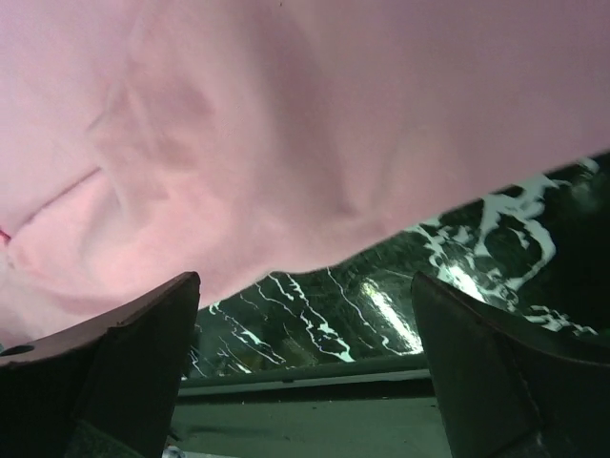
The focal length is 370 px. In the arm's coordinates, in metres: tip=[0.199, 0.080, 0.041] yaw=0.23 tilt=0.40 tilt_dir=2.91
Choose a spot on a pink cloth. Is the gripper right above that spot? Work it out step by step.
Pink cloth: at (232, 140)
Spot straight below the gripper: (330, 230)
Error right in the image ≈ -0.045 m
Error up in the image ≈ 0.038 m
Image right, in the arm's axes = (cos(yaw), sin(yaw)) = (cos(0.23), sin(0.23)) = (0.974, 0.228)
Image up, in the arm's axes = (-sin(yaw), cos(yaw)) = (-0.228, 0.974)
Move = error right * image right + error up * image up = -0.045 * (0.974, 0.228) + 0.038 * (-0.228, 0.974) = (-0.052, 0.027) m
New position = tip + move = (0.199, 0.080) + (-0.052, 0.027) = (0.147, 0.107) m
Distance to move = sqrt((-0.052)^2 + 0.027^2) = 0.059 m
Lined up (within 0.02 m)? 0.059 >= 0.02, so no
